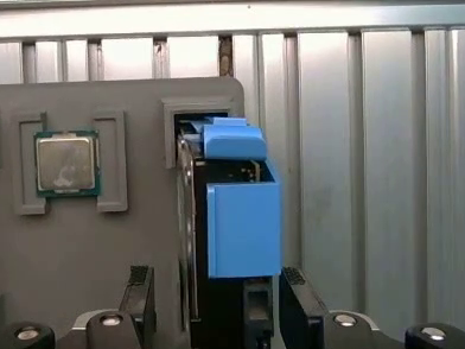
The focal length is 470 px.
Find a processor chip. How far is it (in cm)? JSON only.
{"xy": [67, 164], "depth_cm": 26.6}
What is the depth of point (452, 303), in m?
0.29
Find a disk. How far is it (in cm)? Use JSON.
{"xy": [237, 229], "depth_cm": 12.9}
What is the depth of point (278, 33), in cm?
28.9
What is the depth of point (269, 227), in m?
0.13
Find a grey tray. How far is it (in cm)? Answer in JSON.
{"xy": [131, 242], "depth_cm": 28.1}
